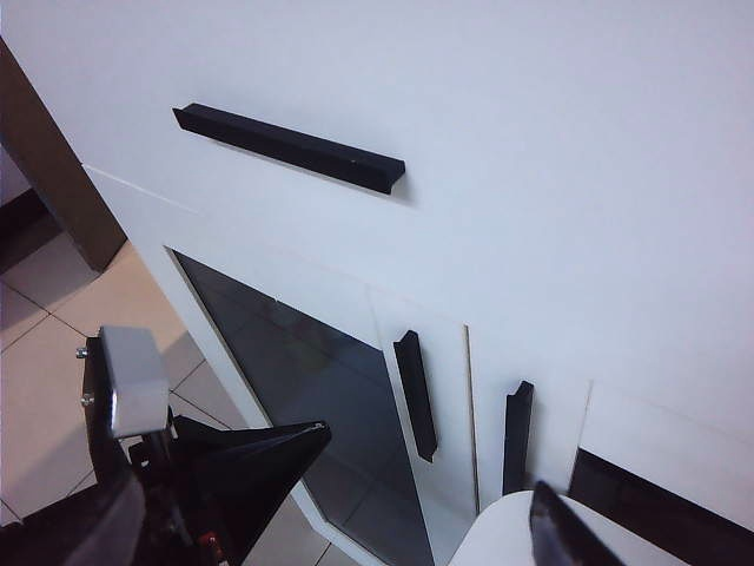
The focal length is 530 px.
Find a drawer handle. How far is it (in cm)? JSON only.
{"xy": [368, 170], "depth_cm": 23.8}
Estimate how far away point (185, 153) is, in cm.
34.3
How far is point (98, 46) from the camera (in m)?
0.318
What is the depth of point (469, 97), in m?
0.197
